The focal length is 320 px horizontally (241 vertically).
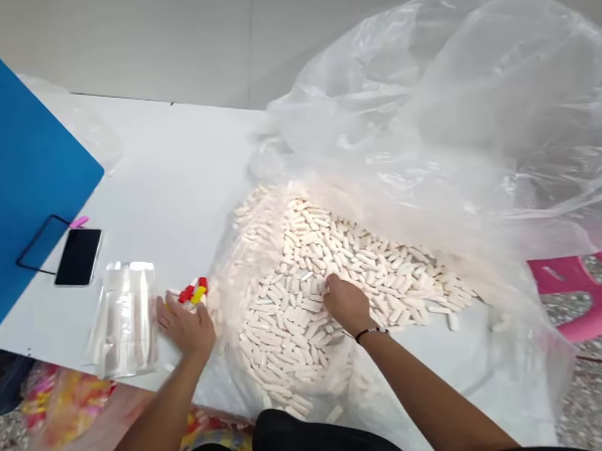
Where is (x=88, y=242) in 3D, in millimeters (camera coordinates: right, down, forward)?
(-469, 54, 623)

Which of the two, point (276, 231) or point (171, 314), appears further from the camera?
point (276, 231)

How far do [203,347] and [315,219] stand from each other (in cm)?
39.5

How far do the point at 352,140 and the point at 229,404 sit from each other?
70.2 centimetres

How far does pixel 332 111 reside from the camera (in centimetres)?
67.4

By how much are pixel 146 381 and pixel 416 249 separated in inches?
24.39

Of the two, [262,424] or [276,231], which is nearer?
[262,424]

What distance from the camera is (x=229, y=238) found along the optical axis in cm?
66.8

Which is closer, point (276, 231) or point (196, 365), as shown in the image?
point (196, 365)

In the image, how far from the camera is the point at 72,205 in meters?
0.622

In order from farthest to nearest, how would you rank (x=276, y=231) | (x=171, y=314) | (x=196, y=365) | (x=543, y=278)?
(x=543, y=278)
(x=276, y=231)
(x=171, y=314)
(x=196, y=365)

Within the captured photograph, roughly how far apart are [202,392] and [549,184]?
0.755 metres

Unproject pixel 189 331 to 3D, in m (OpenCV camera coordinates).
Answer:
(-0.182, 0.232, 0.515)

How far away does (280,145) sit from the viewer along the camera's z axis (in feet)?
2.538

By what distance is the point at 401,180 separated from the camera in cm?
61.0

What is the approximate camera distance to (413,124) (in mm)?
689

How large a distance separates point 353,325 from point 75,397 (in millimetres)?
972

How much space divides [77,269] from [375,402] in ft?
2.087

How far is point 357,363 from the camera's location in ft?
2.058

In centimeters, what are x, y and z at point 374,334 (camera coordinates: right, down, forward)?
(9.4, 19.9, 50.2)

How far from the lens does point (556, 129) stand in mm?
598

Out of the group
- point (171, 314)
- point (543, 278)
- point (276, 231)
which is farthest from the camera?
point (543, 278)

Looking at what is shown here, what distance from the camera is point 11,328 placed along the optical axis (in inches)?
21.03
